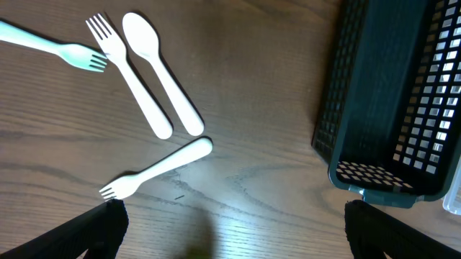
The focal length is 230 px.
> Sideways move to line up with the spoon seen at (141, 36), please. I need it in cm.
left by 10.6
> I'm aiming for the black basket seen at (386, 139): left or right from here?
right
> Tell me the horizontal and vertical moves to align the end effector with the white fork seen at (111, 44). I need it in cm.
left by 14.3, up by 4.2
> How far is the white fork seen at (111, 44) in front of your fingers, counting only the gripper's forward direction (cm)? Leave out the unit.
22.0
> In the image, to point at the spoon seen at (141, 36), up or down for the end effector?
up
